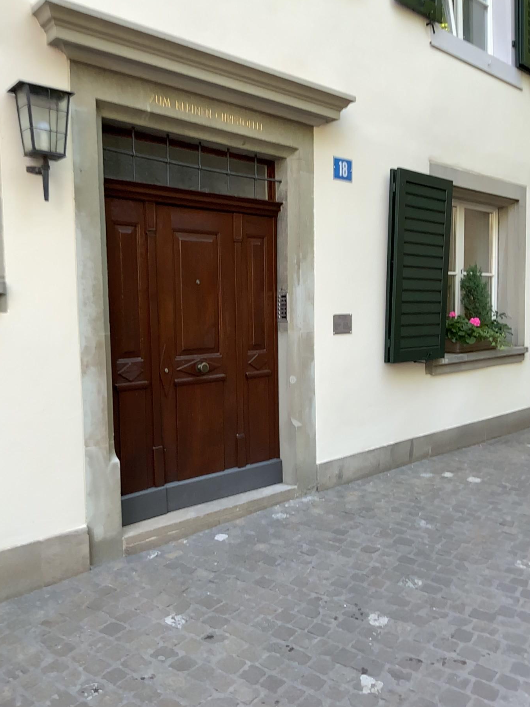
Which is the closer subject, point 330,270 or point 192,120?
point 192,120

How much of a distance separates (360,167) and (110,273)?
7.28 feet

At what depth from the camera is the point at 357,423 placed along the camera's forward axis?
4.84 metres

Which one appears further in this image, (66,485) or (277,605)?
(66,485)

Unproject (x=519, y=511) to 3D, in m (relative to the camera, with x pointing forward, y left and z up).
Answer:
(4.08, -1.66, -1.03)

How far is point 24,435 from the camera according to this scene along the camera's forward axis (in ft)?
10.1

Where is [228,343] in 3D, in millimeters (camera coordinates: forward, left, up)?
(4175, 246, 63)

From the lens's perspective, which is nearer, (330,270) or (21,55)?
(21,55)

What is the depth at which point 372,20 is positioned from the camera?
16.0ft

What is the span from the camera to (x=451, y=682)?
7.80 feet

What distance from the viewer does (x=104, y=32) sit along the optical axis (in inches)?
122

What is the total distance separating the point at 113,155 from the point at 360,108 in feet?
7.03

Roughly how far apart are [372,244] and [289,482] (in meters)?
1.93

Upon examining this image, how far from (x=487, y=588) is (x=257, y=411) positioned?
1876 millimetres

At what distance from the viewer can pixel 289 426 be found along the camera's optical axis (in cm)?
448

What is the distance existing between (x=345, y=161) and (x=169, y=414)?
2.26m

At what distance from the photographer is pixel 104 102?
3276 mm

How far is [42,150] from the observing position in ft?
9.89

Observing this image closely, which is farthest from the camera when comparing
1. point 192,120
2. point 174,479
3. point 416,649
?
point 174,479

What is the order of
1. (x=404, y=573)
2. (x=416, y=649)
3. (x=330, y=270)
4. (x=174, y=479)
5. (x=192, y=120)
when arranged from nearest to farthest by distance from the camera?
(x=416, y=649) → (x=404, y=573) → (x=192, y=120) → (x=174, y=479) → (x=330, y=270)

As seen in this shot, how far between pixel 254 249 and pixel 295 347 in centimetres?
74

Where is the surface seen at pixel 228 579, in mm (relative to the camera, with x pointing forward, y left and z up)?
(3175, 186, -1138)

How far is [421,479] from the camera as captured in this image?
4728mm
